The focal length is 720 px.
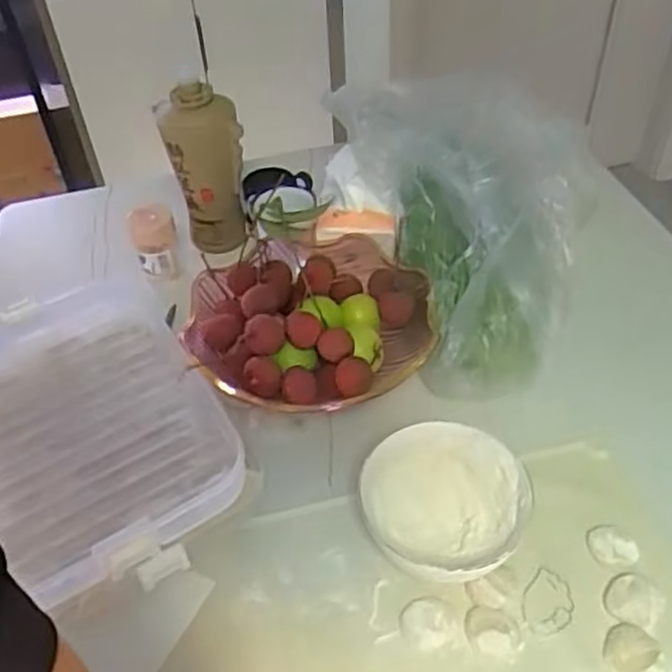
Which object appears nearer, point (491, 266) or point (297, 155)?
point (491, 266)

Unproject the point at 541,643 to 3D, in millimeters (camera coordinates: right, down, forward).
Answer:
(151, 226, 532)

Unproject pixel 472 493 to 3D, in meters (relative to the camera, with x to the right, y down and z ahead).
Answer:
(0.109, 0.125, 0.577)

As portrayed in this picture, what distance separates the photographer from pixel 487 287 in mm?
670

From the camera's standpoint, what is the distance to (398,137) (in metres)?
0.755

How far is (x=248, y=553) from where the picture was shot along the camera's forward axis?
588 mm

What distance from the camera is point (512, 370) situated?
0.668 m

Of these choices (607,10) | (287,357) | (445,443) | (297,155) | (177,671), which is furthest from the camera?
(607,10)

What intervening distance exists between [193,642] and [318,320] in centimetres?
28.7

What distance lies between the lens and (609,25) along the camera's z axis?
1.882 meters

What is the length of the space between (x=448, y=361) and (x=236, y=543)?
0.249 metres

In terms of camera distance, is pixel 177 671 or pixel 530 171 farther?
pixel 530 171

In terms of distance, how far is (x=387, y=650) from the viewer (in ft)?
1.749

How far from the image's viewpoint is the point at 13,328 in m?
0.691

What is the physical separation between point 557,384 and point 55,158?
4.418 feet

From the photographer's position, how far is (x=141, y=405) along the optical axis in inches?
25.12

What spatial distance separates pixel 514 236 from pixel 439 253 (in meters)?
0.101

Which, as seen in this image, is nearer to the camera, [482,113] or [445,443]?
[445,443]

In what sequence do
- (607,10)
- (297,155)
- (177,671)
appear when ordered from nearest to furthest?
(177,671) → (297,155) → (607,10)

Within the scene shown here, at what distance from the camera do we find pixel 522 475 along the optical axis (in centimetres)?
56.8

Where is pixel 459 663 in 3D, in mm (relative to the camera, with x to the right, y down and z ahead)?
(89, 236, 521)

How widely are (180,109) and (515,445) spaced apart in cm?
46.0

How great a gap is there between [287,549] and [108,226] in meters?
0.519
